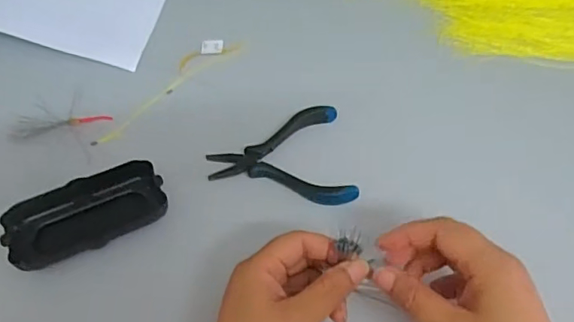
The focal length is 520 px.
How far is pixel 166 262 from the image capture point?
36.9cm

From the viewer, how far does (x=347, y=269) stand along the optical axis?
0.32 m

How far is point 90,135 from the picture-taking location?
430 millimetres

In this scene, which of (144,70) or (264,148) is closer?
(264,148)

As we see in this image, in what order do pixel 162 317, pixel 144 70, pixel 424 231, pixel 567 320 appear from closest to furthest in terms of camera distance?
pixel 424 231 < pixel 162 317 < pixel 567 320 < pixel 144 70

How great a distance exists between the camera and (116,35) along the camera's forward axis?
502mm

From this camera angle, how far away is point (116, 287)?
361 mm

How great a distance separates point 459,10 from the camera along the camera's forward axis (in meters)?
0.54

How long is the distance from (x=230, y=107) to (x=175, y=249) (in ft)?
0.48

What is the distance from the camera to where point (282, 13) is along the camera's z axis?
21.06 inches

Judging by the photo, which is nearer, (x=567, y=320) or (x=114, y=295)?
(x=114, y=295)

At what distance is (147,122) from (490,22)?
0.35 m

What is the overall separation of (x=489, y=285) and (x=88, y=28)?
428 mm

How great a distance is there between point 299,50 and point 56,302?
0.31m

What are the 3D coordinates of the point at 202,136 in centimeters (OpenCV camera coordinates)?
(-7.2, -2.1, 43.8)

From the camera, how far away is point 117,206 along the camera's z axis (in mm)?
384

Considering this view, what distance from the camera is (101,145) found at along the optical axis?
42.8 cm

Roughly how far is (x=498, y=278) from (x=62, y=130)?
1.130ft

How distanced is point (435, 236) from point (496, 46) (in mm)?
281

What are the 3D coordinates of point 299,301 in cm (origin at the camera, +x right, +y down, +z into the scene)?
(0.7, 8.1, 30.1)

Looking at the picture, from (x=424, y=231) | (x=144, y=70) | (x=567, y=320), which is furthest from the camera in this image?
(x=144, y=70)

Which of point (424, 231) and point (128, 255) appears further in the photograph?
point (128, 255)

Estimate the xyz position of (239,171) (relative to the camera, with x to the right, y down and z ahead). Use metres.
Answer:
(-0.039, 0.009, 0.418)
